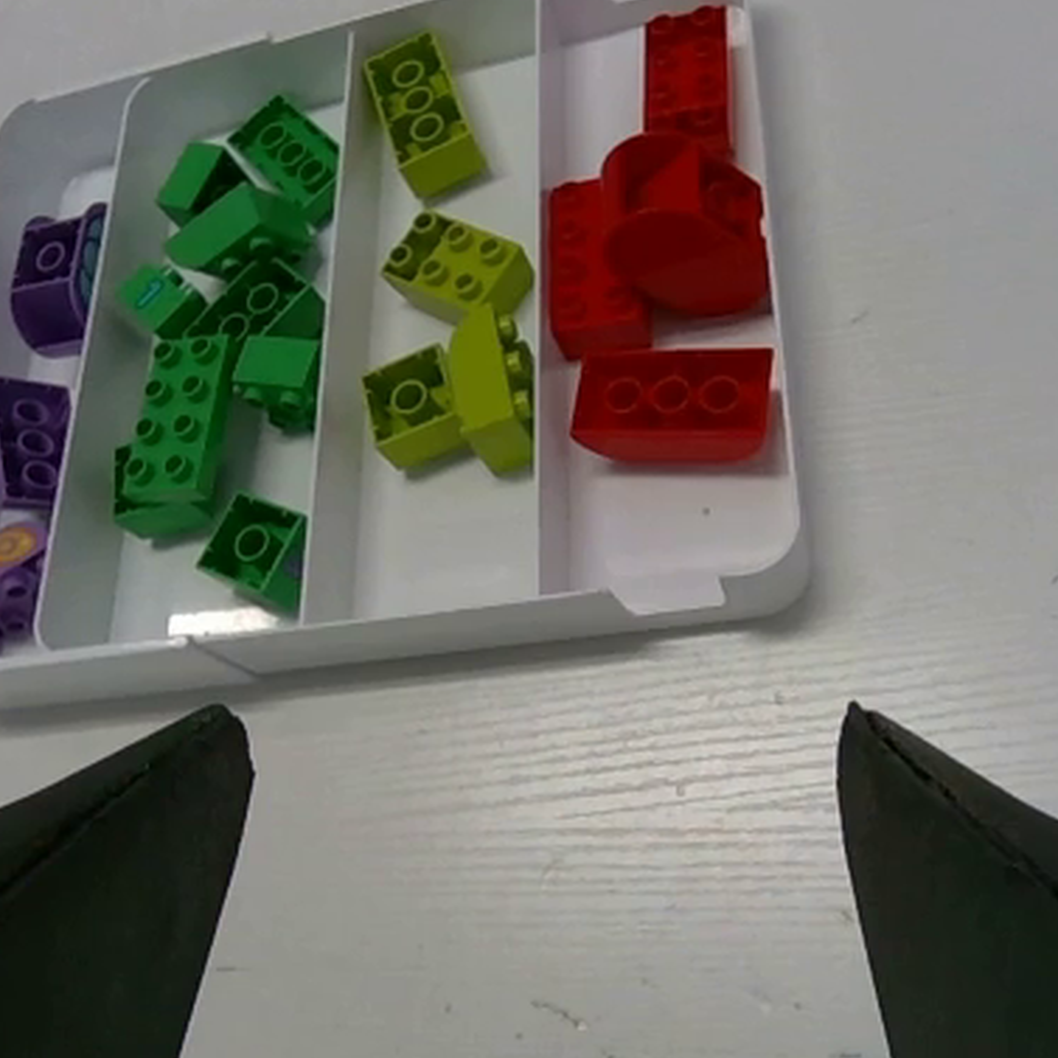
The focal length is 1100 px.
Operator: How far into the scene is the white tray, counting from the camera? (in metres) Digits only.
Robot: 0.383
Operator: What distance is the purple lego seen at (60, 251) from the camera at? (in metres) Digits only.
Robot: 0.438
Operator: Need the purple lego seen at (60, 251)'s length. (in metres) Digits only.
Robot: 0.055
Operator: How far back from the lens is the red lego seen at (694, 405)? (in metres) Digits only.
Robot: 0.354
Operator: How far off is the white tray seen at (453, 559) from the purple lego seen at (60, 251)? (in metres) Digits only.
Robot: 0.215
